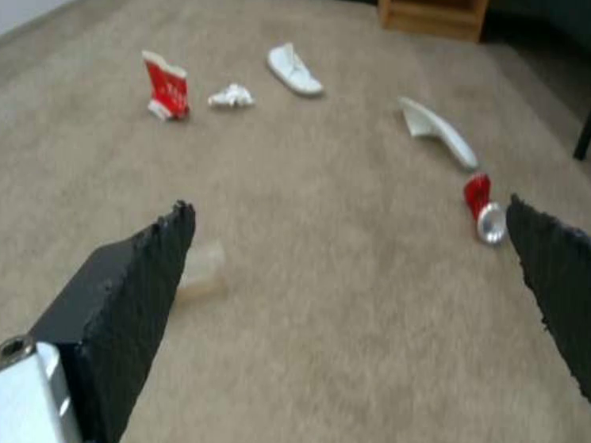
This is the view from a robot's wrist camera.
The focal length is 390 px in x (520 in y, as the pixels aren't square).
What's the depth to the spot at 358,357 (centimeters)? The spot at 358,357 sits about 50.9 cm away.
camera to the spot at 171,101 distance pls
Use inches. I'd estimate 35.0 in.
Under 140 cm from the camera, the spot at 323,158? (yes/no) Yes
